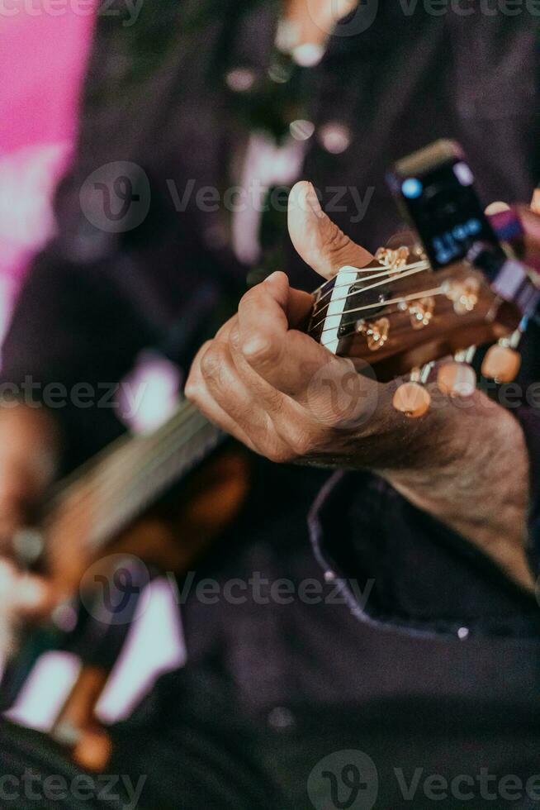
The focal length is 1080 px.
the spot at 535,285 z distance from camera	53.7 cm.
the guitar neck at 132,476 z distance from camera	90.7 cm.
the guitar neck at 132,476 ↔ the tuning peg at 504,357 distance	43.7 cm.
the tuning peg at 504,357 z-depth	54.7 cm.
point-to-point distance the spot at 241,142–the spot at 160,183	9.0 cm.
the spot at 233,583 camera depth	92.1 cm.
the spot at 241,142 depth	98.2 cm.
